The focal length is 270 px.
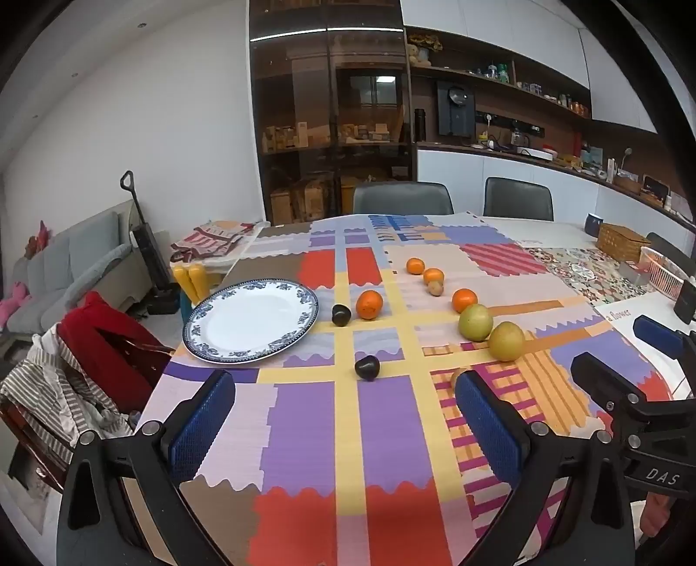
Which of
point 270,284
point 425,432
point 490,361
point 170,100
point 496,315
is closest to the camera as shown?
point 425,432

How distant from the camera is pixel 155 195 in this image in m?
1.539

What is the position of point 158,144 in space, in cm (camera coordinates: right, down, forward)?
(-134.1, -109.1, 134.8)

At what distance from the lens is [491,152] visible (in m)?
1.165

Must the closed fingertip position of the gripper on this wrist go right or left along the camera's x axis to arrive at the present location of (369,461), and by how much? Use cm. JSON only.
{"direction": "right", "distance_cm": 2.2}

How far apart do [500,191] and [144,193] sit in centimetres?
230.4

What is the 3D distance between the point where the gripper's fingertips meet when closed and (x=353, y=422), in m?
0.148

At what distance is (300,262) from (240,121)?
1448 millimetres

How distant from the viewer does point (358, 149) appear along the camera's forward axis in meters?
1.338

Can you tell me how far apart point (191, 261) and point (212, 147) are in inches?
32.77

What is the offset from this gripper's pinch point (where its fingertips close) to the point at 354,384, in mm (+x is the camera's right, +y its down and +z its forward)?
(11, 64, 158)

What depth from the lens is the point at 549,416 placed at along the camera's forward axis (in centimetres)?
21.1

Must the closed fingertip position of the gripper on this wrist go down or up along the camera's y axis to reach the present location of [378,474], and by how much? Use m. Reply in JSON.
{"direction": "down", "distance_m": 0.122}

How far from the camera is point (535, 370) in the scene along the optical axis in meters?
0.270

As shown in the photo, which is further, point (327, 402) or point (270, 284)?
point (270, 284)

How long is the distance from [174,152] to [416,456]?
209.3 cm

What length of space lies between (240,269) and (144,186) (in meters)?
1.767

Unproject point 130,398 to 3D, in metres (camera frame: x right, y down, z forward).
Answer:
(-0.444, 0.210, 0.390)

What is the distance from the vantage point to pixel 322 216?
5.053 ft

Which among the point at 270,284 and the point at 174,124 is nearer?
the point at 270,284

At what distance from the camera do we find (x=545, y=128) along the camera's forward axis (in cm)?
135.3

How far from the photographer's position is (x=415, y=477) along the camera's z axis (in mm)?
190

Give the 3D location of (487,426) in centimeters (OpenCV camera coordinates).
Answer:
(5.1, 4.6, 7.7)

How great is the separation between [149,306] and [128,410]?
171.7 centimetres

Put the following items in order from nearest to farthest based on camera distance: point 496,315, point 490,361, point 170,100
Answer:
point 490,361
point 496,315
point 170,100

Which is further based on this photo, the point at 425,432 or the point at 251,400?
the point at 251,400

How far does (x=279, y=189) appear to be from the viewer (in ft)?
4.750
